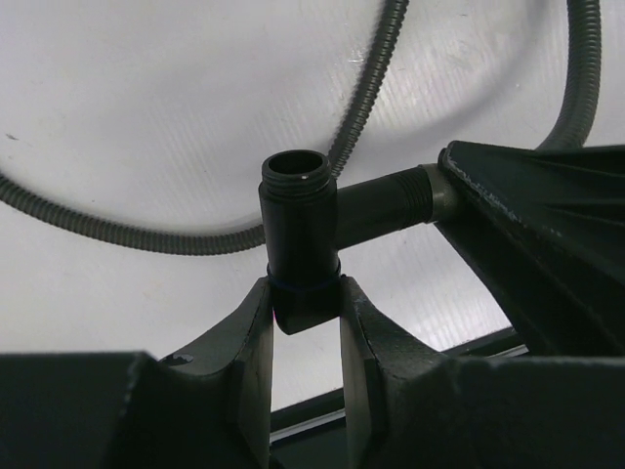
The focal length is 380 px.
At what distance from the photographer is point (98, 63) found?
223 millimetres

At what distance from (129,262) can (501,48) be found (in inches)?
10.90

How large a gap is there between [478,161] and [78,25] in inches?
9.09

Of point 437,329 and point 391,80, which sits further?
point 437,329

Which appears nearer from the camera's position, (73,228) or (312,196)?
(312,196)

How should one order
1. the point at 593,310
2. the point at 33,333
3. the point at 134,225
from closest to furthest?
the point at 593,310 < the point at 134,225 < the point at 33,333

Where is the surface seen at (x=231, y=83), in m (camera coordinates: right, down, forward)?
(-0.050, -0.095, 0.230)

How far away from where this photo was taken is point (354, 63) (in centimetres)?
22.8

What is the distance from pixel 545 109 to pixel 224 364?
26.0cm

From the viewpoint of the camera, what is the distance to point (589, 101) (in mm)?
170

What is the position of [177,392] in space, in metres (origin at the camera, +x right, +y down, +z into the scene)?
(-0.016, 0.018, 0.044)

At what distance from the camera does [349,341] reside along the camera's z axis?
100 millimetres

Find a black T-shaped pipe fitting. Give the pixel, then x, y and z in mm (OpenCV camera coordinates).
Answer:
(298, 234), at (-5, -2, 119)

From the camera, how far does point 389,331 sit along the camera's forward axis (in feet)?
0.301

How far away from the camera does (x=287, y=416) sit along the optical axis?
1.027ft

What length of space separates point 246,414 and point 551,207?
3.79 inches

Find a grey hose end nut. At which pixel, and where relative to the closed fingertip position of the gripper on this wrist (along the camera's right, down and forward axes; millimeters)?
[444,200], offset (46, -31, -20)

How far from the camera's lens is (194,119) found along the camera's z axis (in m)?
0.236

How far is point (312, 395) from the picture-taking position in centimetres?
30.8
